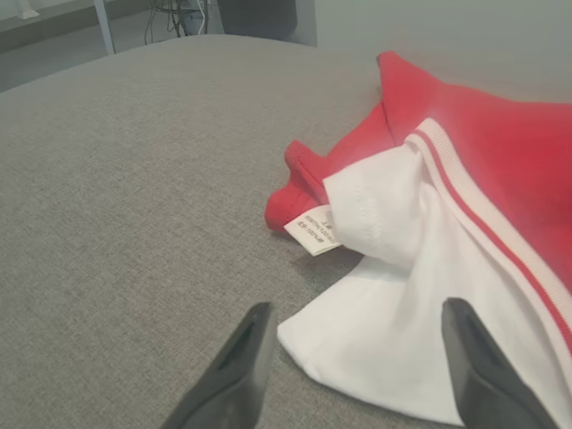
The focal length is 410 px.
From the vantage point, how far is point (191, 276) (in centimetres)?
20.7

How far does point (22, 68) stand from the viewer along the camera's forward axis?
1879 millimetres

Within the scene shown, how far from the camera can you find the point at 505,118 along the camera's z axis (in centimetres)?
18.7

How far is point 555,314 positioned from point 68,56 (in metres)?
2.186

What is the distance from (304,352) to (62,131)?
0.295 m

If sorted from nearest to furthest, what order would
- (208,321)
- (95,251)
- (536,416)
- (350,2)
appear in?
(536,416), (208,321), (95,251), (350,2)

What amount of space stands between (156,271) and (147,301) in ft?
0.061

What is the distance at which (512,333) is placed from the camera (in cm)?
14.2

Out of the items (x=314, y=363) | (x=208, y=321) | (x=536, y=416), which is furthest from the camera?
(x=208, y=321)

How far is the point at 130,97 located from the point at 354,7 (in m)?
0.515

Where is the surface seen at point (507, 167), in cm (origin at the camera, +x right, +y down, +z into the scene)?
(9.7, -2.1, 17.0)

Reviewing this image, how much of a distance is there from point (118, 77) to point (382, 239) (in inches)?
15.16

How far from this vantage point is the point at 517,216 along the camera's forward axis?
0.526 ft

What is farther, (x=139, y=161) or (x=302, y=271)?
(x=139, y=161)

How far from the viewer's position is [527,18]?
55.1 cm

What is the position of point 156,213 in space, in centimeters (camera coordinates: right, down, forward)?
(-7.2, 0.0, 25.0)

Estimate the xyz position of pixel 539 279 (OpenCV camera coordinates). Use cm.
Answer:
(9.6, 2.5, 14.3)

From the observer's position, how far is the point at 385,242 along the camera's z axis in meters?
0.165

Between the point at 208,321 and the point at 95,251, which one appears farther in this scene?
the point at 95,251

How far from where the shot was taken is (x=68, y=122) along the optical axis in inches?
14.60

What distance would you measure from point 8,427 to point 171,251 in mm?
97

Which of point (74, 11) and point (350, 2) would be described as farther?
point (74, 11)

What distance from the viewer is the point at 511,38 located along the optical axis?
57.9 cm
